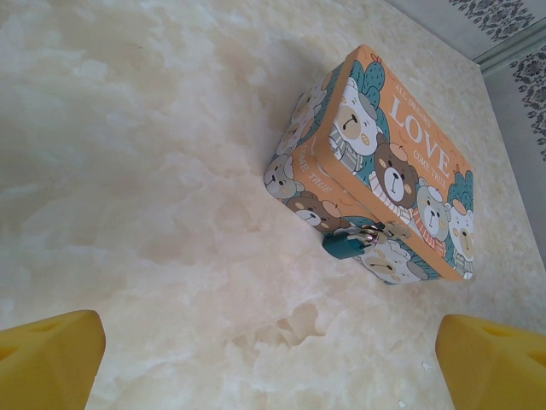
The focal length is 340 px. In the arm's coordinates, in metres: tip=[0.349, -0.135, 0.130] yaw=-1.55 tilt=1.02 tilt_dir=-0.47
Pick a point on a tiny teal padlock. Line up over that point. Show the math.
Tiny teal padlock: pixel (345, 246)
Spot straight below the gripper: (138, 336)
Offset right in the image ≈ 0.143 m
Offset up in the image ≈ 0.070 m
Image right, in the arm's axes = (cos(yaw), sin(yaw)) = (cos(-1.55), sin(-1.55)) = (0.021, -1.000)
Image up, in the arm's axes = (-sin(yaw), cos(yaw)) = (1.000, 0.021)
Move = offset right * image right + offset up * image up = 0.143 * (0.021, -1.000) + 0.070 * (1.000, 0.021) = (0.073, -0.142) m
Target = tip + move = (0.349, -0.135) + (0.073, -0.142) = (0.422, -0.277) m
Length of the move = sqrt(0.073^2 + (-0.142)^2) = 0.160 m
Lined up already (within 0.02 m)? 0.160 >= 0.02, so no
